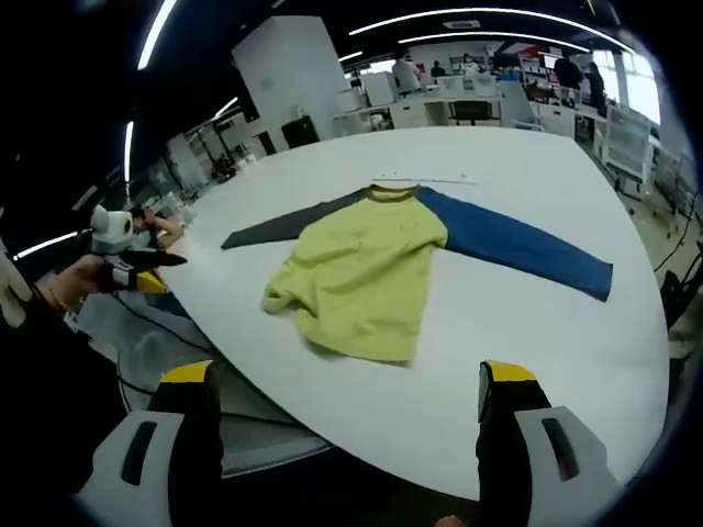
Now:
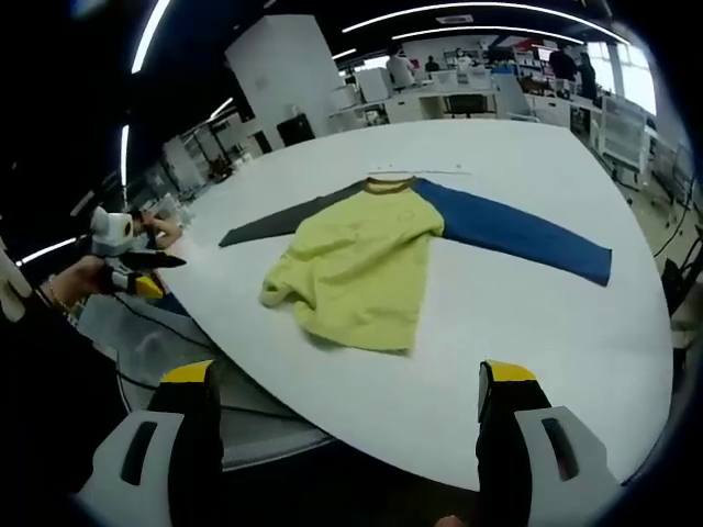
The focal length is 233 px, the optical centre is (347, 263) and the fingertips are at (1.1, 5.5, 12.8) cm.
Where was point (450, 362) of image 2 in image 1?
[451, 373]
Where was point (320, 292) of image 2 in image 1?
[322, 301]
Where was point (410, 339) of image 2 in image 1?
[411, 350]
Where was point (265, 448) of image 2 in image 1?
[265, 455]
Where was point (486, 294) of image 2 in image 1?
[487, 307]
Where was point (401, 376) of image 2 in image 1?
[401, 386]
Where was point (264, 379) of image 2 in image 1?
[264, 384]
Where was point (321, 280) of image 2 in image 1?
[323, 289]
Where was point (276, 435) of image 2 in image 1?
[275, 442]
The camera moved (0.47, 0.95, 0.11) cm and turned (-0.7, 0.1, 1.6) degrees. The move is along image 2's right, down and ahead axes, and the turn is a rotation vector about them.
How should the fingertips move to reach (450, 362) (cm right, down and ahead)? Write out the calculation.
Same point in image 1: (451, 373)
Lens distortion: too large to triangulate
Depth by eye ≈ 21.7 cm
Right of the camera ≈ 11.1 cm
Down from the camera ≈ 10.7 cm
Offset = (right, down, depth) − fingertips = (11.1, 10.7, 21.7) − (1.1, 5.5, 12.8) = (10.0, 5.2, 8.9) cm
Would the fingertips close on that exact spot? no
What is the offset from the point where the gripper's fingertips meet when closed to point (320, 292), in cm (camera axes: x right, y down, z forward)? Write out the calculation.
Same point in image 1: (322, 301)
Lens distortion: small
Corrected for the turn = (322, 301) rotated by (0.7, -0.1, -1.6) degrees = (323, 299)
Disparity in y = 299 − 292 = 7 px, too small to triangulate
Depth by eye ≈ 33.7 cm
Right of the camera = (x − centre x) × depth / focal length = (320 − 347) × 33.7 / 233 = -3.9 cm
Down from the camera = (y − centre y) × depth / focal length = (292 − 263) × 33.7 / 233 = 4.2 cm
Offset = (right, down, depth) − fingertips = (-3.9, 4.2, 33.7) − (1.1, 5.5, 12.8) = (-5.0, -1.3, 20.9) cm
Would the fingertips close on that exact spot? no
